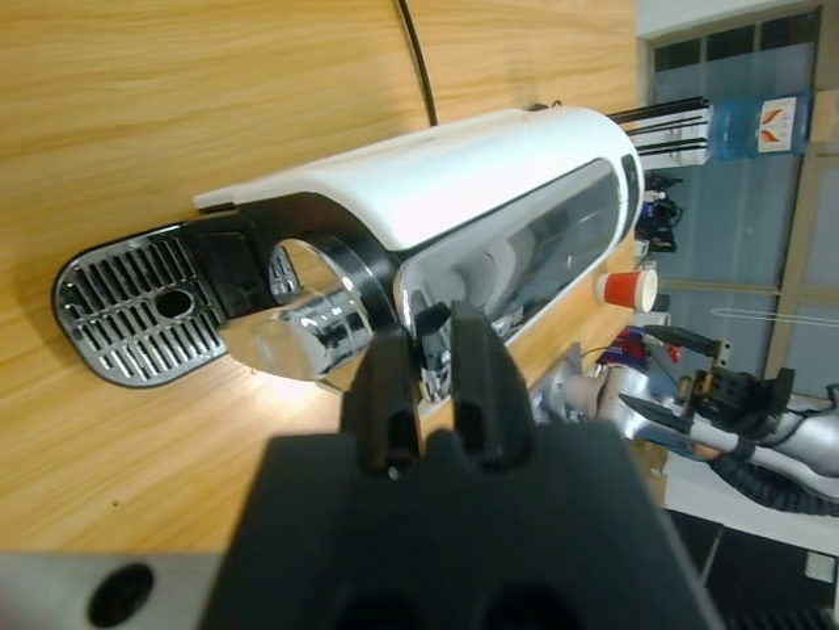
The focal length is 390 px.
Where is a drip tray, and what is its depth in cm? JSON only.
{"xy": [135, 307], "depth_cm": 22.3}
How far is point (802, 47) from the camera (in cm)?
169.5
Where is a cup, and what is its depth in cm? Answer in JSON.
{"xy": [633, 289], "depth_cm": 73.5}
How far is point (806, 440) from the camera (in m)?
0.392
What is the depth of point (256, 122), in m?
0.277
